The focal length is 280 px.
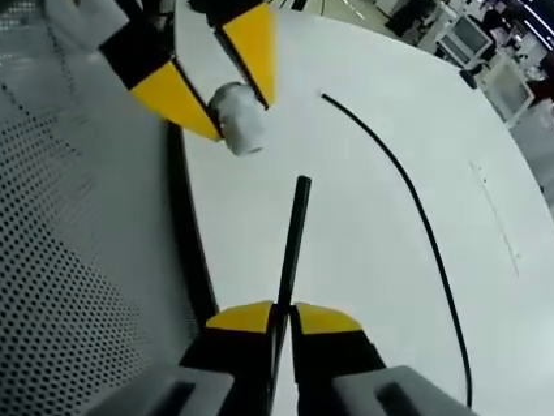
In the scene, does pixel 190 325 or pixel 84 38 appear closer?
pixel 84 38

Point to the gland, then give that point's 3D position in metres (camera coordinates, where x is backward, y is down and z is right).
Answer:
(240, 120), at (-0.109, -0.036, -0.015)

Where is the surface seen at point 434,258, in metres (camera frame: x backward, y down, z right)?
(-0.335, 0.075, 0.218)

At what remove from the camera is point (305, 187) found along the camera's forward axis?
11.8 centimetres

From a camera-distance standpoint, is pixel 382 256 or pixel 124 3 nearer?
pixel 124 3

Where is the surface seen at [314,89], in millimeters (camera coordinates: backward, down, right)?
(-399, -185, 58)

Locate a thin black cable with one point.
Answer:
(292, 240)

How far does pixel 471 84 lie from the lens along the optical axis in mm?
807

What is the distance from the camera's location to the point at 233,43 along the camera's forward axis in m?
0.09

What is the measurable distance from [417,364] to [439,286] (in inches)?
4.52

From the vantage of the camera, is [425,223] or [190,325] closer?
[190,325]

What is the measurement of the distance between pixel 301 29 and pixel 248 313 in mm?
568

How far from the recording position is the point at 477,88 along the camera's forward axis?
2.820 ft

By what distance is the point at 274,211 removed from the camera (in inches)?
11.18

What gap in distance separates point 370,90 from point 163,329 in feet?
1.62

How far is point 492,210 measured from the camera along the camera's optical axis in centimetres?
45.4

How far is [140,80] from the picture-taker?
0.09 m

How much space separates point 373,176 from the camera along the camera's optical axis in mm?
358

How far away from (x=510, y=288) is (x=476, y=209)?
18.3 centimetres
